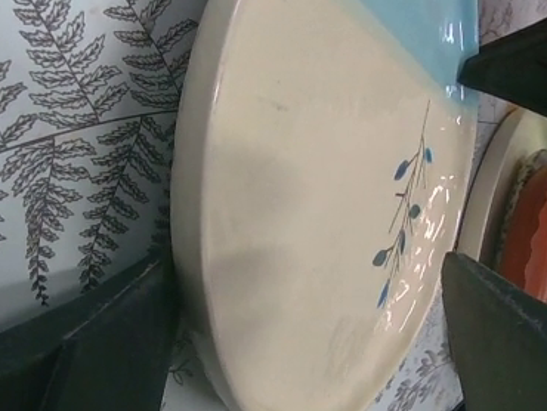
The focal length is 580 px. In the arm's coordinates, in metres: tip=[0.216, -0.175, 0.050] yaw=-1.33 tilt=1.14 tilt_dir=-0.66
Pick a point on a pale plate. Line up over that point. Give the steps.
Pale plate: pixel (527, 133)
Where the gripper would land: (242, 248)
Error right in the picture ~ 0.308 m
Error up in the picture ~ -0.014 m, ignoring height (the point only appears above the landing spot because of the viewpoint)
Picture right, in the arm's axes = (cos(yaw), sin(yaw)) = (cos(-1.33), sin(-1.33)) = (0.238, -0.971)
Picture up, in the arm's axes = (-sin(yaw), cos(yaw)) = (0.971, 0.238)
Move = error right * picture right + error up * picture up = 0.308 * (0.238, -0.971) + (-0.014) * (0.971, 0.238) = (0.060, -0.302) m
New position = tip + move = (0.216, -0.175) + (0.060, -0.302) = (0.276, -0.477) m
Length of the move = sqrt(0.060**2 + (-0.302)**2) = 0.308 m
Lined up before moving (within 0.02 m)? 0.308 >= 0.02, so no
